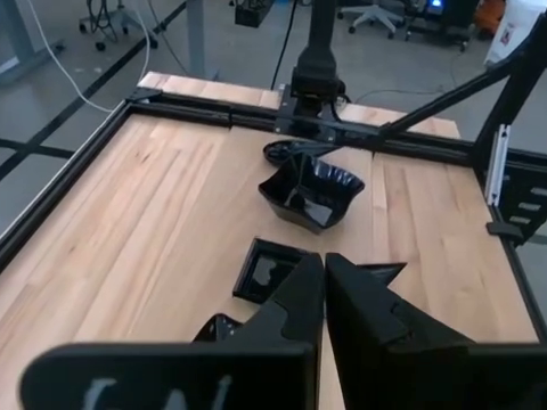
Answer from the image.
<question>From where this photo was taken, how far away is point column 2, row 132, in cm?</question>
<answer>207 centimeters</answer>
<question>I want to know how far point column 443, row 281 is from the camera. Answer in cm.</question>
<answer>54 centimeters</answer>
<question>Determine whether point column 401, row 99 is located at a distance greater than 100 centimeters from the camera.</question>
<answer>Yes</answer>
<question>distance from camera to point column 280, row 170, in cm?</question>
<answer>41 centimeters</answer>
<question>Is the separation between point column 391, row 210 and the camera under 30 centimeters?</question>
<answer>No</answer>
